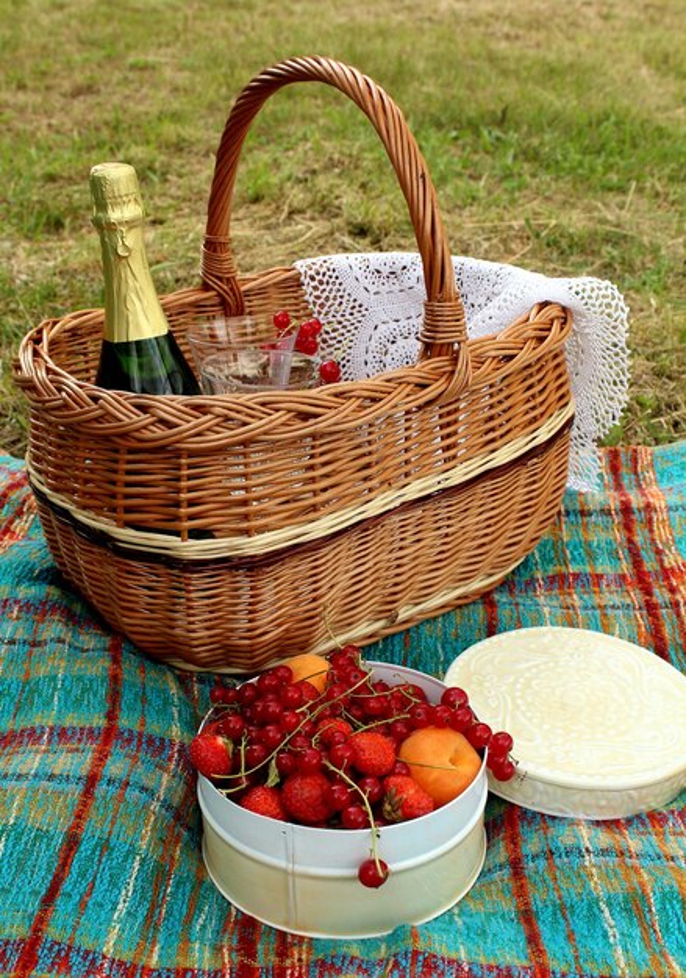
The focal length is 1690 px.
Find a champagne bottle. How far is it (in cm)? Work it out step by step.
Pixel: (132, 294)
Edges: (107, 163), (150, 392)
Size in pixels = √((150 − 107)² + (392 − 163)²) = 233 px
Real size ≈ 16.9 cm
Distance = focal length × real size / size in pixels = 1690 × 16.9 / 233 = 122.6 cm
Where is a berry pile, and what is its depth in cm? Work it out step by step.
Pixel: (341, 745)
Edges: (197, 736), (510, 758)
Size in pixels = √((510 − 197)² + (758 − 736)²) = 314 px
Real size ≈ 19.5 cm
Distance = focal length × real size / size in pixels = 1690 × 19.5 / 314 = 105.0 cm
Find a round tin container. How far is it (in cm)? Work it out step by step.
Pixel: (333, 856)
Edges: (211, 875), (483, 841)
Size in pixels = √((483 − 211)² + (875 − 841)²) = 274 px
Real size ≈ 16.8 cm
Distance = focal length × real size / size in pixels = 1690 × 16.8 / 274 = 103.6 cm
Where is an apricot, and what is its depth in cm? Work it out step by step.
Pixel: (439, 761)
Edges: (410, 735), (468, 786)
Size in pixels = √((468 − 410)² + (786 − 735)²) = 77 px
Real size ≈ 4.9 cm
Distance = focal length × real size / size in pixels = 1690 × 4.9 / 77 = 107.5 cm
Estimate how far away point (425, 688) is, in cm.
114.3
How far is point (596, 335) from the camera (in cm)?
137.6
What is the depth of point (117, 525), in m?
1.143
